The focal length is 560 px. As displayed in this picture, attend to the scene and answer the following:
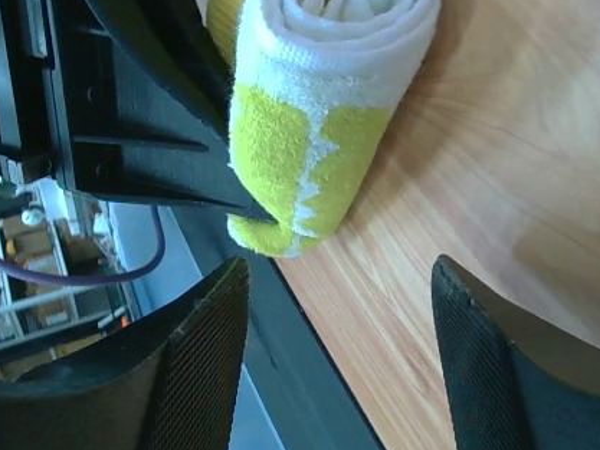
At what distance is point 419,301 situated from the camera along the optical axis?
0.18 meters

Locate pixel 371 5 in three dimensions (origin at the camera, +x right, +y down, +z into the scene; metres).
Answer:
(0.018, -0.056, 0.138)

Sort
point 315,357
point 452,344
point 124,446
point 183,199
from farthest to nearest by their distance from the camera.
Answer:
point 315,357 > point 183,199 > point 452,344 > point 124,446

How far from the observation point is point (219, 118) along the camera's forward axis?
19.0 centimetres

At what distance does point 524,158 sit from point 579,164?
0.01 m

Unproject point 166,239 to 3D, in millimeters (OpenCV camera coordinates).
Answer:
(-126, 13, 542)

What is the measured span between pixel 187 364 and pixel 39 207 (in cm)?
147.9

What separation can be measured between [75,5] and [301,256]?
141 mm

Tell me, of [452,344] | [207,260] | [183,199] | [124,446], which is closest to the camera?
[124,446]

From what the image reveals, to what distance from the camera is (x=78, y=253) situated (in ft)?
14.63

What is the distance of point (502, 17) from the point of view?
121 millimetres

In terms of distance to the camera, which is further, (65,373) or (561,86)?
(561,86)

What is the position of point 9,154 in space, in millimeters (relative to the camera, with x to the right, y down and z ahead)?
(-107, -26, 213)

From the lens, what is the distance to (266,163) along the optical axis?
16.0 centimetres

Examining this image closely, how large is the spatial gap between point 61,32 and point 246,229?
0.09 meters

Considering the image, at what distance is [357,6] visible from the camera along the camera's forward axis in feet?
0.45

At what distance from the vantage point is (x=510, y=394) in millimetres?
81

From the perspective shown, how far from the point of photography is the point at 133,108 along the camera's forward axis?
206 mm

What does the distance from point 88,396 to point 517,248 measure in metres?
0.11

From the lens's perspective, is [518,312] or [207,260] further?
[207,260]

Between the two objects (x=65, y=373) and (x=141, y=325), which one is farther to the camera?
(x=141, y=325)

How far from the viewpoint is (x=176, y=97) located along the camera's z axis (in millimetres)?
189

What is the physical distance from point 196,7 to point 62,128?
0.223 ft
